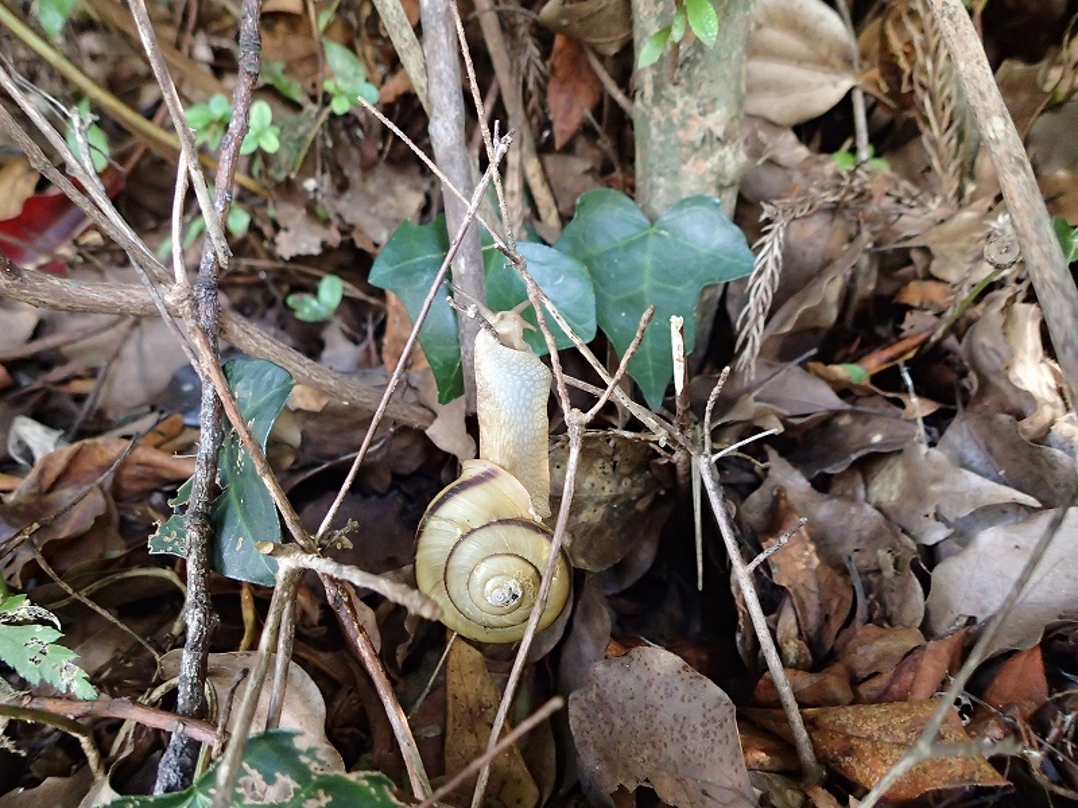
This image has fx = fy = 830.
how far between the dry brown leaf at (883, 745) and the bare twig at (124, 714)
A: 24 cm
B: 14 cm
B: 14 cm
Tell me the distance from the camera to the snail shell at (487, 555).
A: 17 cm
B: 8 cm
A: 17 cm
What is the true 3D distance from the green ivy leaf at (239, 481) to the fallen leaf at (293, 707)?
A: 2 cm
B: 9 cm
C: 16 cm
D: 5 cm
D: 5 cm
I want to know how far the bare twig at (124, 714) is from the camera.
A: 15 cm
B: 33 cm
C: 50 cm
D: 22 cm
A: 15 cm
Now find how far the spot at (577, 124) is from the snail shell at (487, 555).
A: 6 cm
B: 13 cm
B: 13 cm
